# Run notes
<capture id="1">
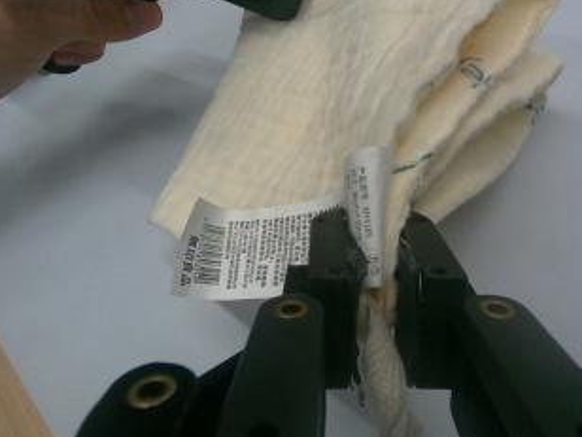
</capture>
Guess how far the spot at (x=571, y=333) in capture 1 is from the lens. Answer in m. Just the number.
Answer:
0.125
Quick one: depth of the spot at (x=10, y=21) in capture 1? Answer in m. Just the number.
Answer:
0.193
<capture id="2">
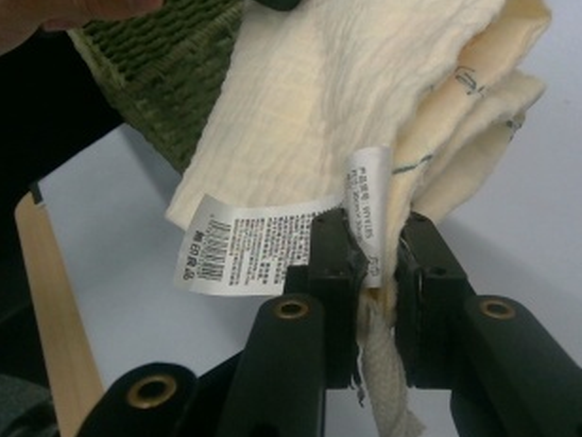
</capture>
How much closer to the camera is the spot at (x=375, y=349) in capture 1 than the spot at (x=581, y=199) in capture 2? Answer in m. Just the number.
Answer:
0.145
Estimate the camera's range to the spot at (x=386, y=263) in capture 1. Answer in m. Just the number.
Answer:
0.090
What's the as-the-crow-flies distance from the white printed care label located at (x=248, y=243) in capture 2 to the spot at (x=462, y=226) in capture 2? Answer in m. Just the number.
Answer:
0.170
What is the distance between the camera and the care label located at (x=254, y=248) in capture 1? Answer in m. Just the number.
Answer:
0.135
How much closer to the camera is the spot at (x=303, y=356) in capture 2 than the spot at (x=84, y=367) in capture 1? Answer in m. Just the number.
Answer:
0.142
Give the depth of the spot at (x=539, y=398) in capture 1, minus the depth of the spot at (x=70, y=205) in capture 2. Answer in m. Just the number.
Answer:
-0.385
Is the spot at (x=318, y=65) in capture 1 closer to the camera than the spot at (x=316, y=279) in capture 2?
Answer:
No
